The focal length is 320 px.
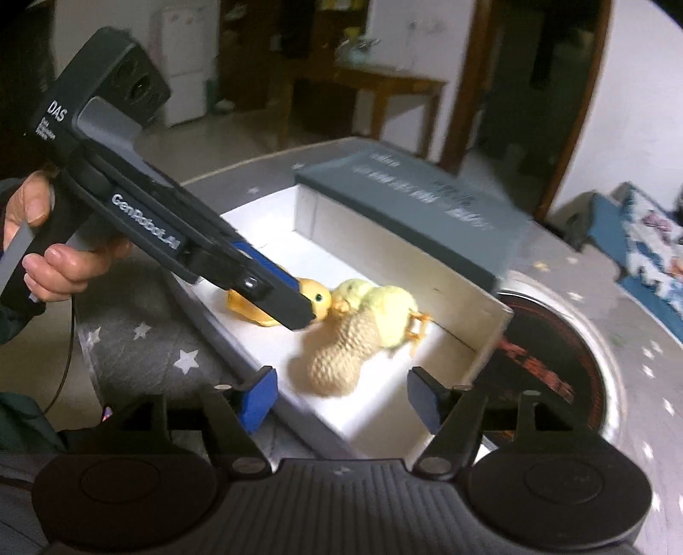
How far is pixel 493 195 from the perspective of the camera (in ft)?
7.253

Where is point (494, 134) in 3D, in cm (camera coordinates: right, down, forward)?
(172.4, -182.1, 292.4)

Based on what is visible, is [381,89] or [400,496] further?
[381,89]

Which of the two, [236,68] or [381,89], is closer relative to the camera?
[381,89]

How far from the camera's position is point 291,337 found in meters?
0.292

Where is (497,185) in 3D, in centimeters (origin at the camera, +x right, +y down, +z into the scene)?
(134.8, -96.0, 237.7)

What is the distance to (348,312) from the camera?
0.274 m

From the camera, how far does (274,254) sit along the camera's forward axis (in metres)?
0.375

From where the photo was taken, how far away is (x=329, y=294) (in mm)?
286

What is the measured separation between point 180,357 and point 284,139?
6.658 feet

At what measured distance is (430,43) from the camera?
159.7cm

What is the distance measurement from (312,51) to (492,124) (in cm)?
208.1

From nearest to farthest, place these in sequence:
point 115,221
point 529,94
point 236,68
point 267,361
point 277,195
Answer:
point 115,221 → point 267,361 → point 277,195 → point 529,94 → point 236,68

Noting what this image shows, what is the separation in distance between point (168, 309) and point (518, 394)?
371 mm

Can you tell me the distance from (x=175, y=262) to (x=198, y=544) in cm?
10.1

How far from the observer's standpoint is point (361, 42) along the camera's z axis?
1.689 metres

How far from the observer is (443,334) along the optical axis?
0.316 m

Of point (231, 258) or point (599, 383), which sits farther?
point (599, 383)

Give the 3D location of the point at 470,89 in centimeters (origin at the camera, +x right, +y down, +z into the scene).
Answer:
(85.6, -135.8, 163.5)

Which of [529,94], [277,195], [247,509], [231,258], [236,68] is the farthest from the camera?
[236,68]

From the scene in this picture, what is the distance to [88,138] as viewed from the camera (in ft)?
0.300

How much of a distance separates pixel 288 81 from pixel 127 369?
6.500ft

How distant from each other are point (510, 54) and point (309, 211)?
3.909 m
